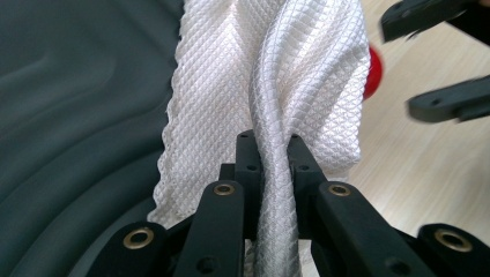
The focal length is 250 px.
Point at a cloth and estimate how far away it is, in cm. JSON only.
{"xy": [272, 87], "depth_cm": 9.8}
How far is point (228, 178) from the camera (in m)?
0.09
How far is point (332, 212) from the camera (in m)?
0.06
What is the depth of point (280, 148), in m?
0.09
